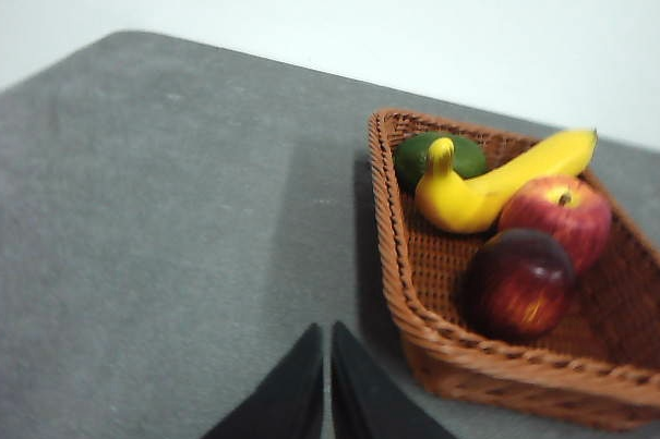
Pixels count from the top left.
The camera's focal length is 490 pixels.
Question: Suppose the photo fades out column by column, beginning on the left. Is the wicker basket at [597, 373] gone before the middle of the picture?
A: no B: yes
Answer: A

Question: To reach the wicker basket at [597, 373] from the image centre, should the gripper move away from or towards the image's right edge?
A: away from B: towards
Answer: B

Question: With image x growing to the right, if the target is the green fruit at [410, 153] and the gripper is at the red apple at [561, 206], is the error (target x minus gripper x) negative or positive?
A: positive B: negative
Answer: B

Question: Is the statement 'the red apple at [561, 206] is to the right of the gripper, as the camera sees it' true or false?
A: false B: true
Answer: B

